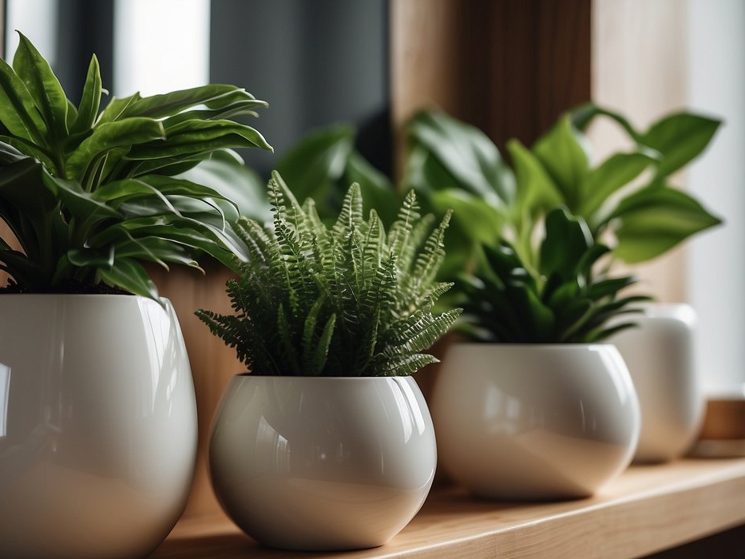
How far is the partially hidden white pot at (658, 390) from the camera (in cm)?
123.6
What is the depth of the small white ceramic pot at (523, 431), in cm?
94.1
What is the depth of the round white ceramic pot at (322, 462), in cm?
68.2
